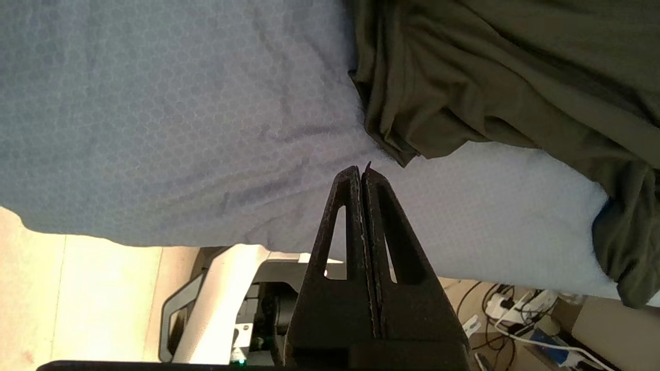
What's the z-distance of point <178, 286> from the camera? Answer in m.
About 0.86 metres.
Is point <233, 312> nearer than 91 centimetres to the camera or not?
Yes.
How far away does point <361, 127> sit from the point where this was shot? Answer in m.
About 0.27 metres.
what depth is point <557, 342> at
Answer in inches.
About 53 inches.
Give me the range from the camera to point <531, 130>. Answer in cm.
About 31 centimetres.
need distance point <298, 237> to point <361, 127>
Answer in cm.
About 12 centimetres.
